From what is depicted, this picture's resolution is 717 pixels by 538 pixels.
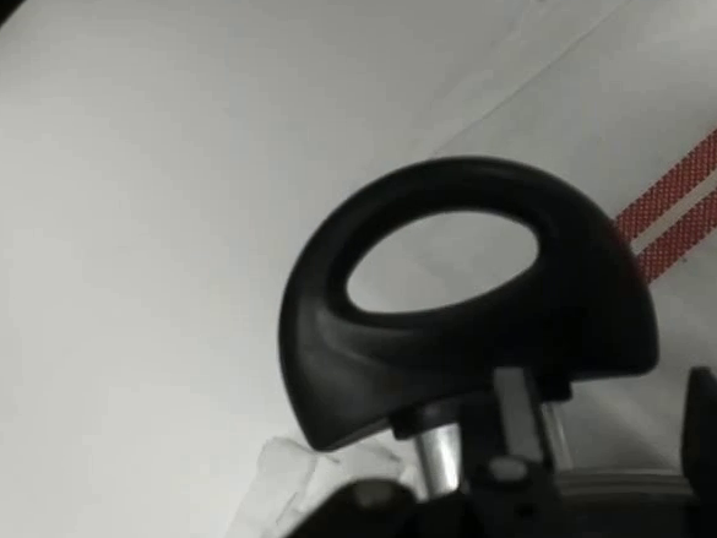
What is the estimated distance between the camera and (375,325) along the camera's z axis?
0.632 ft

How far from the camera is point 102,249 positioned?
1.182 ft

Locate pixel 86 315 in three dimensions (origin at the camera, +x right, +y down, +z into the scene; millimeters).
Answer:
(-103, 18, 354)

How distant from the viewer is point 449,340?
0.187 meters

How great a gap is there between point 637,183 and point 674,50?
5.0cm

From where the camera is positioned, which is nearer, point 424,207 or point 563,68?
point 424,207

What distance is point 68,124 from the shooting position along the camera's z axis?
38.1 cm

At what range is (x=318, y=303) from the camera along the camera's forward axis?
197mm

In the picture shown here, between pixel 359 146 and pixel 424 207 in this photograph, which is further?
pixel 359 146

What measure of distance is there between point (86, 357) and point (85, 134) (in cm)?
9.2

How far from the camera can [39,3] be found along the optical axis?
0.401m

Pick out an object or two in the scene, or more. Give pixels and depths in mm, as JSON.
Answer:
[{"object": "pot handle", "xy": [470, 359], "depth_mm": 186}]

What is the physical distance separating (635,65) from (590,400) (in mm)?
119

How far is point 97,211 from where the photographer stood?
1.198ft

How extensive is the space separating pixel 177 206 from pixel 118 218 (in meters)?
0.025

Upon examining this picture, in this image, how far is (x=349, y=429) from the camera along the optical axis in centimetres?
19.5

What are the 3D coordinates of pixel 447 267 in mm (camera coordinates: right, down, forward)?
(31, 0, 312)

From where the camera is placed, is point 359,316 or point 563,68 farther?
point 563,68
